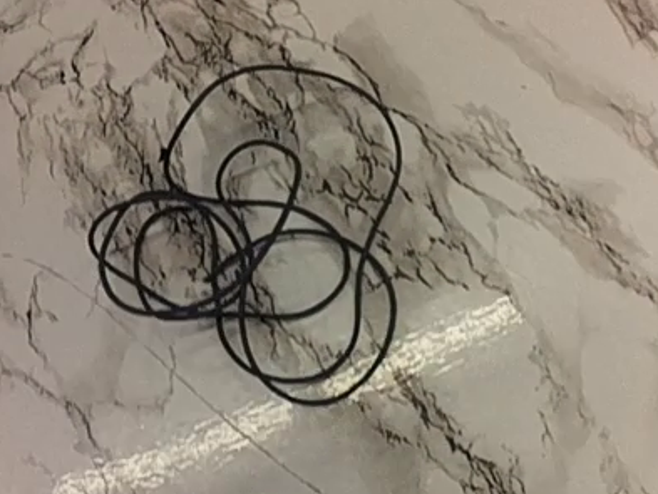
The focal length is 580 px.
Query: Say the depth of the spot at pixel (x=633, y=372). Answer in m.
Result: 0.192
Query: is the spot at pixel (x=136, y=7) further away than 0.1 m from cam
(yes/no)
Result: Yes.
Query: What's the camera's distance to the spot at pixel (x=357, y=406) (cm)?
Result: 18.8
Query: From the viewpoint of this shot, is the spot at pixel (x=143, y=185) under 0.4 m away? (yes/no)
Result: Yes.
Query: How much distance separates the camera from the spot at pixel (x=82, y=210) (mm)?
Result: 206
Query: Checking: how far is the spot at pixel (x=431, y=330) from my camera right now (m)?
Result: 0.196
